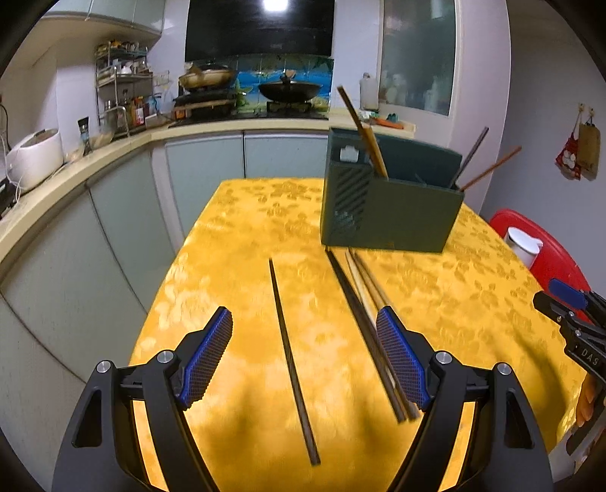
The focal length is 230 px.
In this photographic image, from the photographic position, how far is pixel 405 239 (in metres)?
0.33

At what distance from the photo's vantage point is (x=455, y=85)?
537mm

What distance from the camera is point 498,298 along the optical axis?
26.1 cm

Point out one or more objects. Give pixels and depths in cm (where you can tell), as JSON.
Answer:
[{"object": "single dark chopstick", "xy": [291, 363], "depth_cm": 19.8}, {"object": "dark green utensil holder", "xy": [394, 212], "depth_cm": 30.1}, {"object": "kitchen counter", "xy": [75, 166]}, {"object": "rice cooker", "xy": [34, 155]}]

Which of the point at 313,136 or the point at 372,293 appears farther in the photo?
the point at 313,136

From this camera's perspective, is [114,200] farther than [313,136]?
No

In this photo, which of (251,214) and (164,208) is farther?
(164,208)

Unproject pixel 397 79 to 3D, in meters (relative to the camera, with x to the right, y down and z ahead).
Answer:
(0.521, -0.939, 0.940)

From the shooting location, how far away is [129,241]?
72.2 centimetres

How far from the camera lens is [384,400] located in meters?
0.17

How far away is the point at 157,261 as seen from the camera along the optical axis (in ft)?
3.21

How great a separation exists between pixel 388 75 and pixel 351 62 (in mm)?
257

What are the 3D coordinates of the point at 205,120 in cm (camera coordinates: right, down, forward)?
(-44.1, -59.5, 87.8)

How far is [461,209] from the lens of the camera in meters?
0.51

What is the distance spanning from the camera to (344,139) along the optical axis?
24.9cm

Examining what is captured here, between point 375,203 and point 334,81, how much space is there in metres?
1.33

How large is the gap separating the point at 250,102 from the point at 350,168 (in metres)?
1.31

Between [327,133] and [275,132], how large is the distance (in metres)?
0.22
